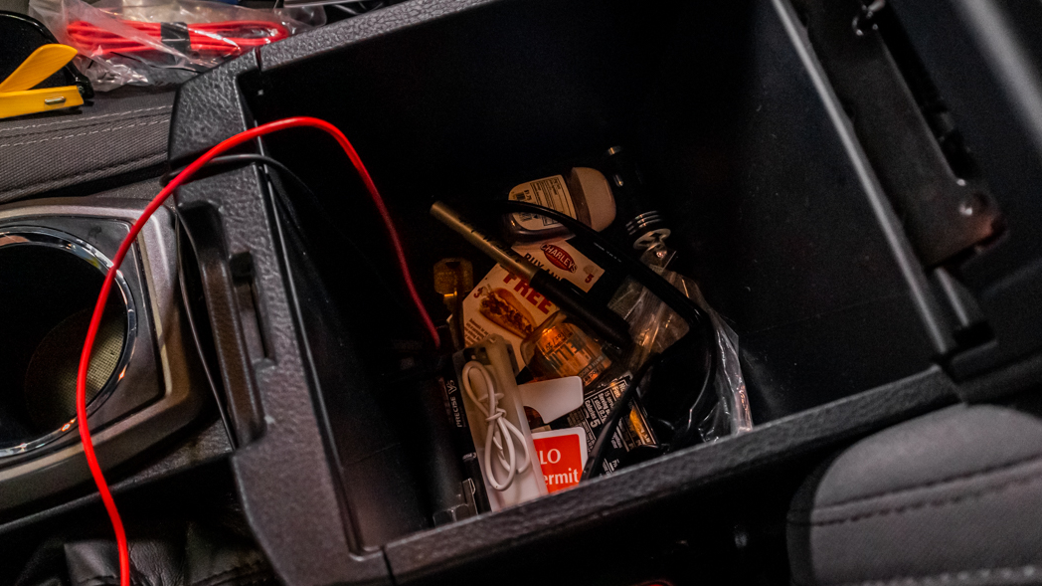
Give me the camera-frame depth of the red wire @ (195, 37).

52.8 centimeters

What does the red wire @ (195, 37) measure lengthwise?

14.5 centimeters

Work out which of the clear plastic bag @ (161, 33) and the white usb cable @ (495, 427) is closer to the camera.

the white usb cable

